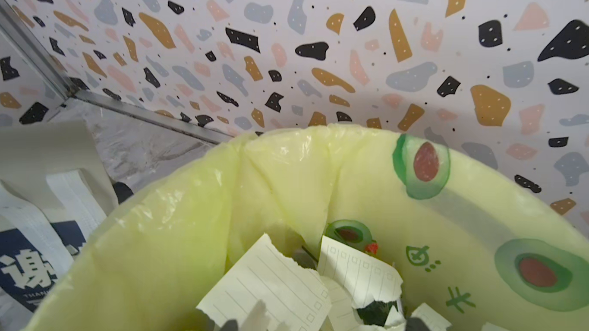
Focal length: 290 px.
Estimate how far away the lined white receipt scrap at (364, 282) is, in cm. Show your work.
Physical span ~ 6.9 cm
Endpoints: (319, 262), (398, 297)
Span in the image = sqrt((398 - 319)**2 + (297 - 262)**2) = 86 px
Distance from the camera = focal length * physical span / span in the image = 290 * 6.9 / 86 = 23.3 cm
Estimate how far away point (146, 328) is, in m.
0.17
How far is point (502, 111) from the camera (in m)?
0.35
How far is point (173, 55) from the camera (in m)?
0.50
